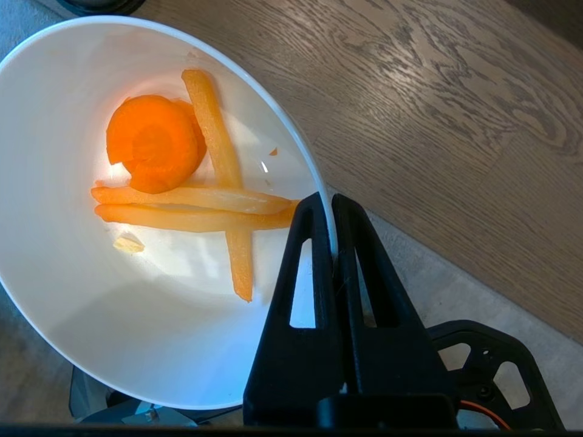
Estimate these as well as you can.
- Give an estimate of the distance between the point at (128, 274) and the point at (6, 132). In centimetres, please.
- The distance is about 6.9 cm.
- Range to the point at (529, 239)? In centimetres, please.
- Close to 74.4 cm.
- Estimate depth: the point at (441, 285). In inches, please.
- 30.7 in.
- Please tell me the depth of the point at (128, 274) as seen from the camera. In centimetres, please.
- Close to 16.5 cm.
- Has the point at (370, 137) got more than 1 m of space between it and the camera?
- No.
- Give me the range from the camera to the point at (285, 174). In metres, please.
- It's 0.138 m away.
